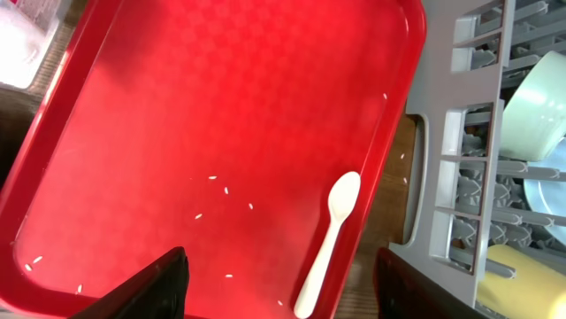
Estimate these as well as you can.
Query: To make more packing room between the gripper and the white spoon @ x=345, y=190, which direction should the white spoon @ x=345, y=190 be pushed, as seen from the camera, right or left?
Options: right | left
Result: right
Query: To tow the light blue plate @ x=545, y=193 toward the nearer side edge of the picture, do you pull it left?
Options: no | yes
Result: no
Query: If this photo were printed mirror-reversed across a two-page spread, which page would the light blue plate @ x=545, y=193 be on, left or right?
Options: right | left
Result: left
